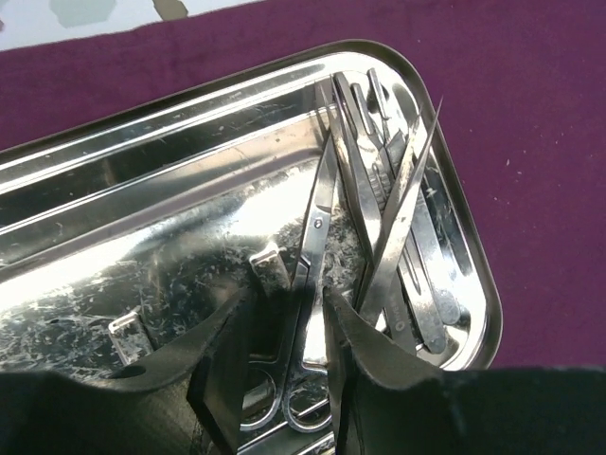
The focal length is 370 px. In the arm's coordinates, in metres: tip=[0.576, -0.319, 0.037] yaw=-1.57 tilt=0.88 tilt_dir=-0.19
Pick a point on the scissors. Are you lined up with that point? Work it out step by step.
Scissors: pixel (320, 213)
Going straight down, the gripper lands at: (284, 288)
Error right in the image ≈ 0.015 m
Error up in the image ≈ 0.032 m
Image right, in the arm's axes = (cos(yaw), sin(yaw)) = (cos(-1.57), sin(-1.57)) = (0.001, -1.000)
Image up, in the arm's axes = (-sin(yaw), cos(yaw)) = (1.000, 0.001)
Move = error right × image right + error up × image up = 0.015 × (0.001, -1.000) + 0.032 × (1.000, 0.001) = (0.032, -0.015) m
Goal = tip + move = (0.576, -0.319) + (0.032, -0.015) = (0.608, -0.334) m
Distance to move = √(0.032² + (-0.015)²) = 0.035 m
Lined up (within 0.02 m)? 0.035 ≥ 0.02, so no
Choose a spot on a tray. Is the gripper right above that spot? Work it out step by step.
Tray: pixel (237, 81)
Going straight down, the gripper lands at: (284, 288)
Error right in the image ≈ -0.021 m
Error up in the image ≈ 0.086 m
Image right, in the arm's axes = (cos(yaw), sin(yaw)) = (cos(-1.57), sin(-1.57)) = (0.001, -1.000)
Image up, in the arm's axes = (-sin(yaw), cos(yaw)) = (1.000, 0.001)
Move = error right × image right + error up × image up = -0.021 × (0.001, -1.000) + 0.086 × (1.000, 0.001) = (0.086, 0.021) m
Goal = tip + move = (0.576, -0.319) + (0.086, 0.021) = (0.662, -0.298) m
Distance to move = √(0.086² + 0.021²) = 0.089 m
Lined up (within 0.02 m)? 0.089 ≥ 0.02, so no
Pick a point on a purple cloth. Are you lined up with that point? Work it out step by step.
Purple cloth: pixel (530, 123)
Going straight down, the gripper lands at: (284, 288)
Error right in the image ≈ 0.128 m
Error up in the image ≈ 0.081 m
Image right, in the arm's axes = (cos(yaw), sin(yaw)) = (cos(-1.57), sin(-1.57)) = (0.001, -1.000)
Image up, in the arm's axes = (-sin(yaw), cos(yaw)) = (1.000, 0.001)
Move = error right × image right + error up × image up = 0.128 × (0.001, -1.000) + 0.081 × (1.000, 0.001) = (0.081, -0.128) m
Goal = tip + move = (0.576, -0.319) + (0.081, -0.128) = (0.657, -0.447) m
Distance to move = √(0.081² + (-0.128)²) = 0.151 m
Lined up (within 0.02 m)? 0.151 ≥ 0.02, so no
